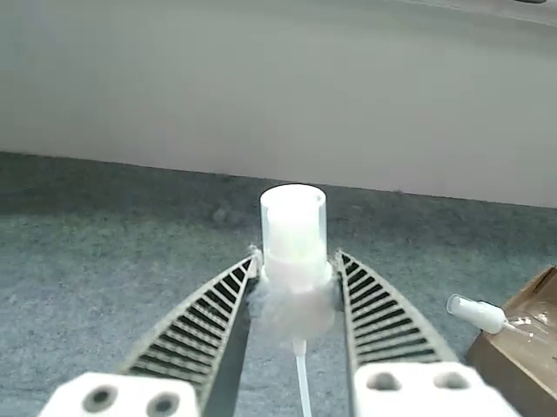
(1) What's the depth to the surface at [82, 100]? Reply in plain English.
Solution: It's 0.46 m away.
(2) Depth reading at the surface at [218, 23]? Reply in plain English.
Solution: Its depth is about 0.41 m.
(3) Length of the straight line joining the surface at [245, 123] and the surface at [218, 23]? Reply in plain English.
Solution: It's about 0.12 m.
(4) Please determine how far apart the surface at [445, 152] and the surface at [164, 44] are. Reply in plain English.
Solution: Best guess: 0.36 m.
